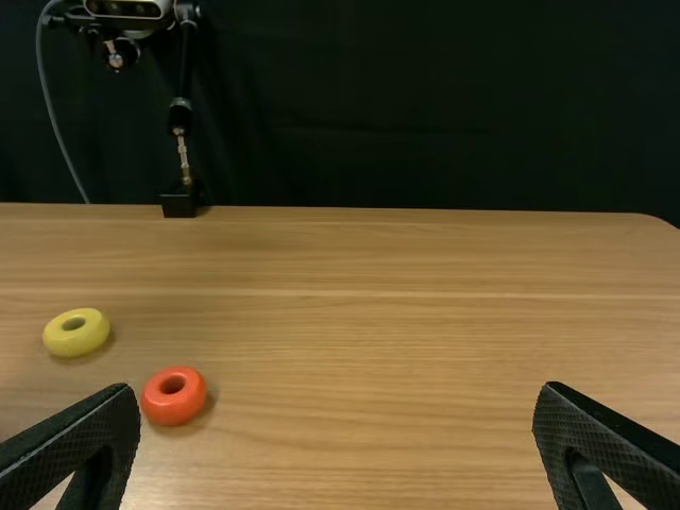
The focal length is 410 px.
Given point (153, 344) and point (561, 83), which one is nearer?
point (153, 344)

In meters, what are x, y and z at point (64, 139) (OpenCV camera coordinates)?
(-0.461, -0.201, 0.699)

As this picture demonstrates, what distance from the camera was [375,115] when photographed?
66.7 cm

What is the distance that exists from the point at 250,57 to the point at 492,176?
44.2 centimetres

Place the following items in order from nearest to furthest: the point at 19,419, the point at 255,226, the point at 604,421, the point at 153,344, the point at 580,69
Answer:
the point at 604,421, the point at 19,419, the point at 153,344, the point at 255,226, the point at 580,69

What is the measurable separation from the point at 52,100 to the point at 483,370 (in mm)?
757

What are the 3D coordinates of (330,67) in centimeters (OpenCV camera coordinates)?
(-0.3, -29.4, 63.6)

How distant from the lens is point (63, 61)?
639 millimetres

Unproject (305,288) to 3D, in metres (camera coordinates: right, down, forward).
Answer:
(-0.029, 0.033, 0.431)

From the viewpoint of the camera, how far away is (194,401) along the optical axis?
0.919ft

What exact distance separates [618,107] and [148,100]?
2.458 feet

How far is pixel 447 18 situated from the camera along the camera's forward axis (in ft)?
1.96

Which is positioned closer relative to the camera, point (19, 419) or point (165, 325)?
point (19, 419)

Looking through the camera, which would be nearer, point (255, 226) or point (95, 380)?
point (95, 380)

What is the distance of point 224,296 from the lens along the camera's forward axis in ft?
1.36

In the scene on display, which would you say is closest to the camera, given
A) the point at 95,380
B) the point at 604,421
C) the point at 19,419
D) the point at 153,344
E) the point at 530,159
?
the point at 604,421

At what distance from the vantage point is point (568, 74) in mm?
624

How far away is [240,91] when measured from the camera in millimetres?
661

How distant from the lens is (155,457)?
0.850 ft

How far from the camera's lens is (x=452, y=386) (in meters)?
0.32

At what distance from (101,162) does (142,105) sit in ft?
0.44

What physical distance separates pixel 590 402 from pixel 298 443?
22.5 cm

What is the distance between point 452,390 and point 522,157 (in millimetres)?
516
